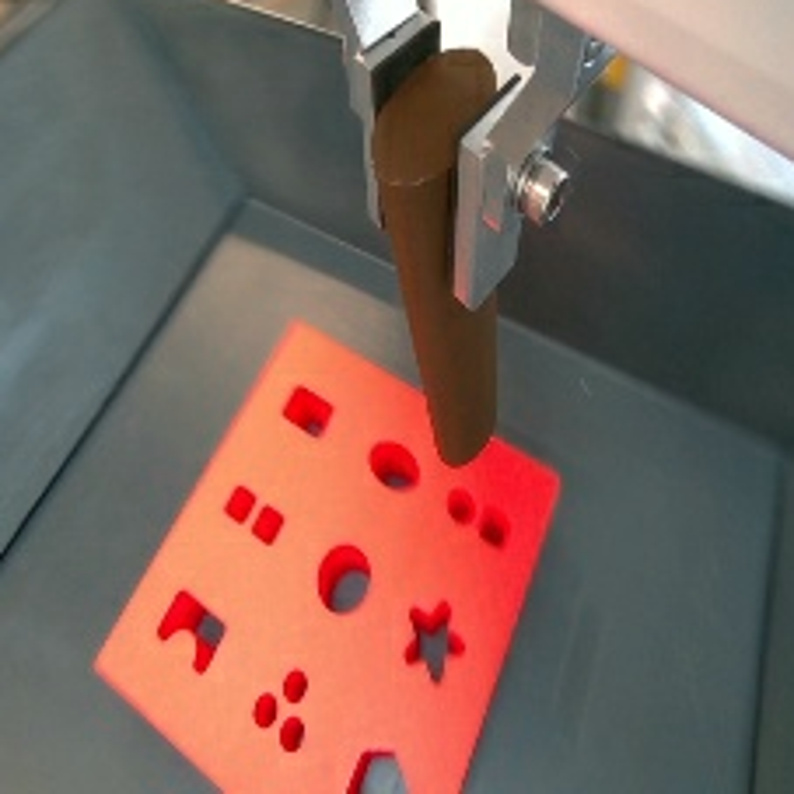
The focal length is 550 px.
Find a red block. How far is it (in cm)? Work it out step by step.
Position in the image: (330, 596)
Edge pixels: (182, 509), (491, 688)
Apparent span = sqrt((491 - 182)^2 + (688 - 509)^2) = 357 px
Actual span: about 22.9 cm
Distance from the camera = focal length * actual span / apparent span = 550 * 22.9 / 357 = 35.3 cm
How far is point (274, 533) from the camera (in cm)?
39.7
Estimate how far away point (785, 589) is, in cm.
38.0
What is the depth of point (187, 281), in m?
0.534
